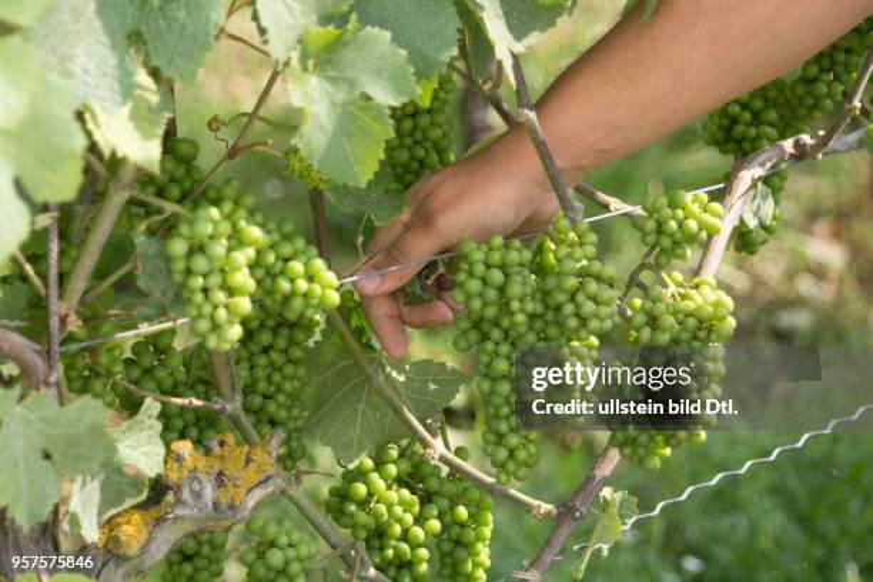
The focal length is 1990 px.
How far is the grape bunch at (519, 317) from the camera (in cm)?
118.0
